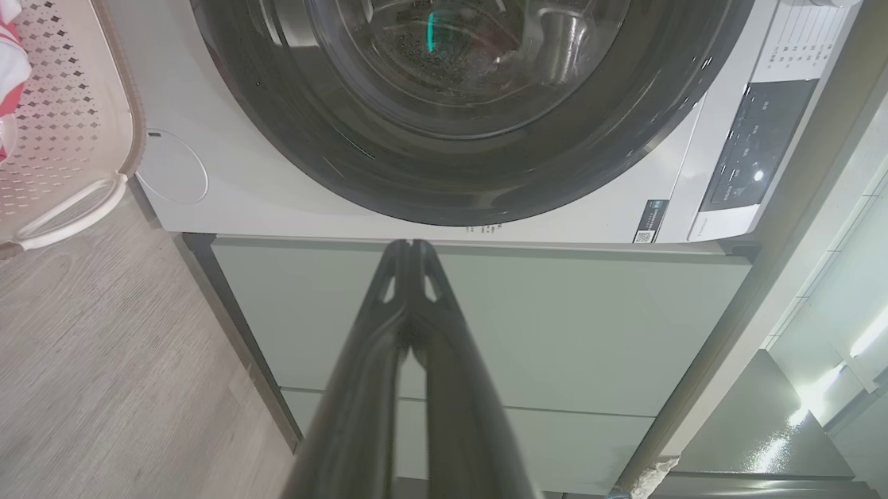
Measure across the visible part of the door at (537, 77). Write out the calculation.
True span ≈ 48.1 cm
Edges: (222, 77), (715, 77)
Span in pixels = 715 - 222 = 493 px
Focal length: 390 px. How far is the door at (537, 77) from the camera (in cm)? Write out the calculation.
Depth = focal length × true span / span in pixels = 390 × 48.1 / 493 = 38.1 cm
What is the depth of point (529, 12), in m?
0.396
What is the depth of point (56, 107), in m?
0.404
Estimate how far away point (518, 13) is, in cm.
40.1
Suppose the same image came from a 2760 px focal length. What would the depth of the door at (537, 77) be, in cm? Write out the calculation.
Depth = focal length × true span / span in pixels = 2760 × 48.1 / 493 = 269.3 cm
